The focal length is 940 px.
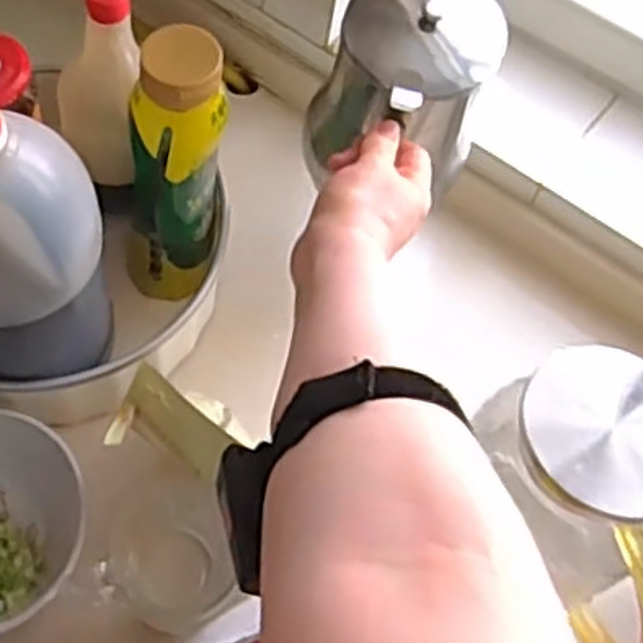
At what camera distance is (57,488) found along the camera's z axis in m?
0.695

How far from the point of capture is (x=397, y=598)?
30.7 centimetres

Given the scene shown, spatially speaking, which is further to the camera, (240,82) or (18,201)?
(240,82)

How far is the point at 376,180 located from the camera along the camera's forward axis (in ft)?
1.768

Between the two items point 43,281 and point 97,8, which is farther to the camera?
point 97,8

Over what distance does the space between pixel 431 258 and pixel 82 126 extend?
1.727ft

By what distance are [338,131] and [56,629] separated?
0.397 metres

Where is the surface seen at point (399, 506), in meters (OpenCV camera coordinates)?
(0.025, 0.063, 0.341)

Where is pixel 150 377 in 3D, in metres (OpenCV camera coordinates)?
(-0.107, 0.035, 0.583)

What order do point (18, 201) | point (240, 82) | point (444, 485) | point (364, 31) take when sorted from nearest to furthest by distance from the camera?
point (444, 485), point (18, 201), point (364, 31), point (240, 82)

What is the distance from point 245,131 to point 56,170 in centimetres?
36.0

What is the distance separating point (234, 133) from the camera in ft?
2.815

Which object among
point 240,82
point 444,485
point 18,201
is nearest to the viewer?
point 444,485

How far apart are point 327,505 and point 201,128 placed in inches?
12.49

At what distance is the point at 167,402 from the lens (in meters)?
0.578

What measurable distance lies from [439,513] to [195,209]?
37.9 centimetres

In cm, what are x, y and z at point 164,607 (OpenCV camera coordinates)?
(-10.7, 18.9, 64.3)

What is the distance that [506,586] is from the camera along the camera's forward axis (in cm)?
31.5

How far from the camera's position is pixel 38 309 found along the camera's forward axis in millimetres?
551

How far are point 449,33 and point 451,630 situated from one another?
0.435 m

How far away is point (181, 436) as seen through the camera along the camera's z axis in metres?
0.576

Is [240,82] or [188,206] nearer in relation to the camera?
[188,206]

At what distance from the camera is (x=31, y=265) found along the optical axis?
0.532 m
